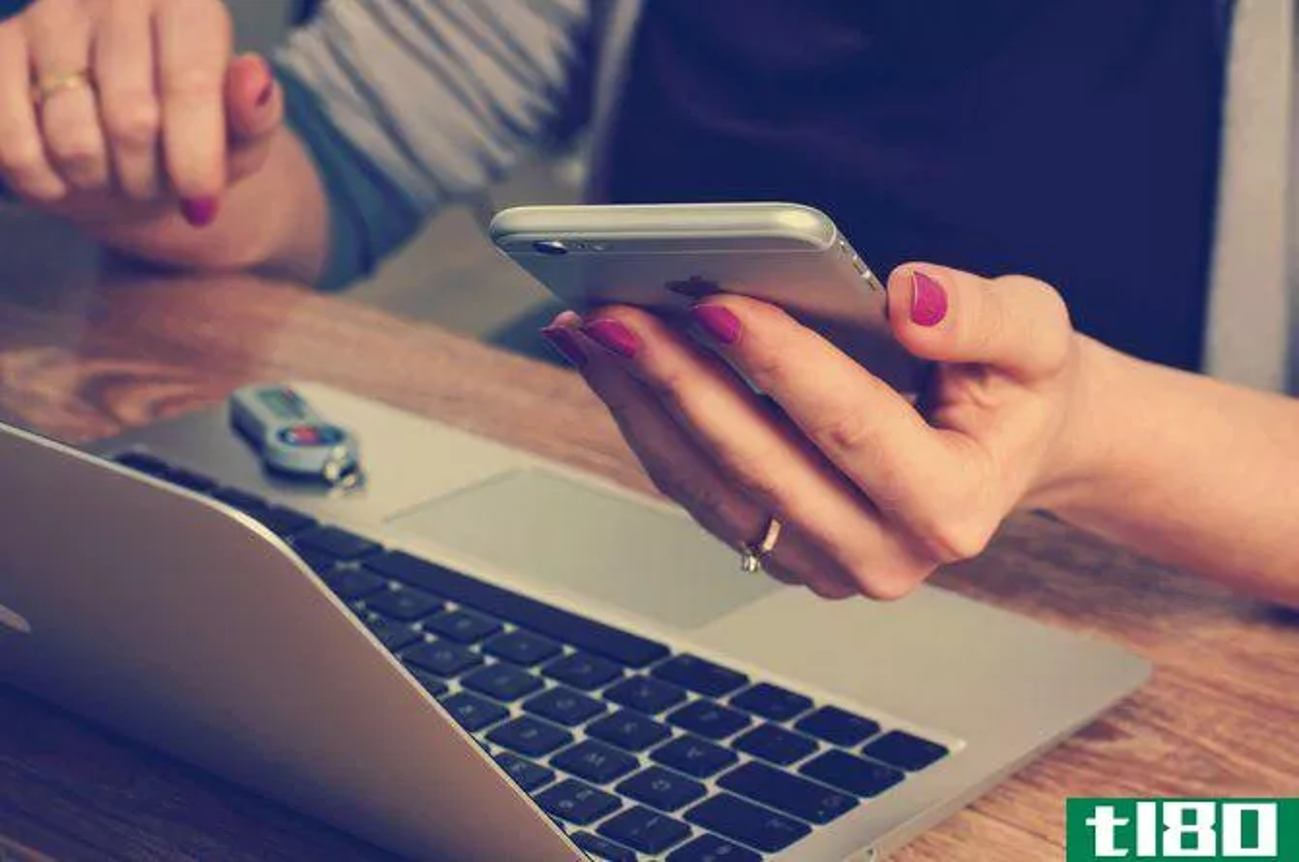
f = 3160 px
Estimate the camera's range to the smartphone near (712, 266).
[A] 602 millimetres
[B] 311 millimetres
A
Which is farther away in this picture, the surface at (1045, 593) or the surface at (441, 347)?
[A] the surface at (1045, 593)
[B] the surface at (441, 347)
B
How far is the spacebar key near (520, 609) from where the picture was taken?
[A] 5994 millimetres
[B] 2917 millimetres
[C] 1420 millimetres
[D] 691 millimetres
D
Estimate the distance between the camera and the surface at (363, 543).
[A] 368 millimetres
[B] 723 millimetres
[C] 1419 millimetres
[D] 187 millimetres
B
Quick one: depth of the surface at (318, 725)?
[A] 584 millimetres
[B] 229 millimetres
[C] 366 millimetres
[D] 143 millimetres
A
